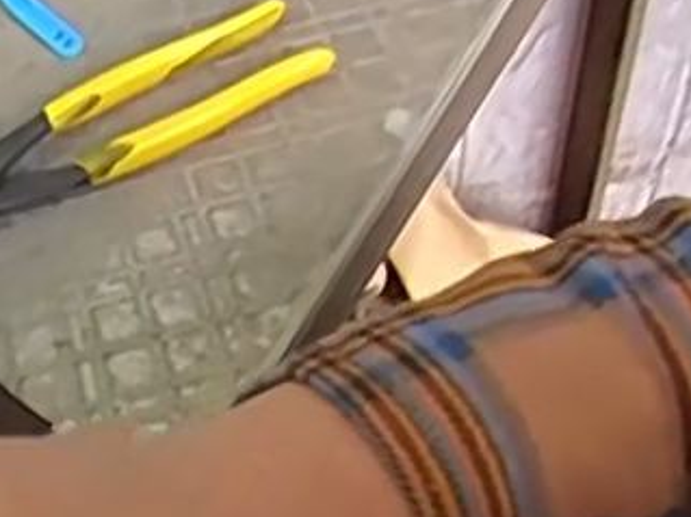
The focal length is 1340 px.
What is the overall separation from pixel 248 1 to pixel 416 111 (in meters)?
0.10

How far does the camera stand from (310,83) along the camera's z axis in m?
0.52

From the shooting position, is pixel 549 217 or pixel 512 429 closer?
pixel 512 429

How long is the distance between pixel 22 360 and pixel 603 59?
2.057ft

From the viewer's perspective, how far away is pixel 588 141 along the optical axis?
1050 millimetres

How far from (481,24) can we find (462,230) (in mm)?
472

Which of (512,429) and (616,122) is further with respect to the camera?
(616,122)

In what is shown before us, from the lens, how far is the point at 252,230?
482mm

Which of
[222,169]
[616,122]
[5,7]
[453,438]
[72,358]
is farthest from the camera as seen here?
[616,122]

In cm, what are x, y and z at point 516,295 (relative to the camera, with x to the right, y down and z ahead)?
(3.7, 0.8, 30.2)

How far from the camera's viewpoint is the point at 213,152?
1.660ft

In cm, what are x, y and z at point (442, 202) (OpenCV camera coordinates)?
(7.1, -4.1, 100.1)

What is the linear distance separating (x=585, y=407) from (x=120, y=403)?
0.20 metres

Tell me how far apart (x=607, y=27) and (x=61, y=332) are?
0.59 metres

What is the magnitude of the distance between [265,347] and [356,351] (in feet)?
0.57

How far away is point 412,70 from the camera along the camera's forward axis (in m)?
0.53

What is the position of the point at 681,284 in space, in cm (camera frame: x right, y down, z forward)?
(7.4, 0.6, 30.9)

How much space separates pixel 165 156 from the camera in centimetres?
50.2

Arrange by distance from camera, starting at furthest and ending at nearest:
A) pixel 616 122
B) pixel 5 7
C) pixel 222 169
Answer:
pixel 616 122 → pixel 5 7 → pixel 222 169

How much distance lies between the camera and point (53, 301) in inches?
18.25

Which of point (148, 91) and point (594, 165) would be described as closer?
point (148, 91)

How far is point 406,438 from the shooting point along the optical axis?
0.26 meters

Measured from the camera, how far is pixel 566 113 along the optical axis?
1.05 meters
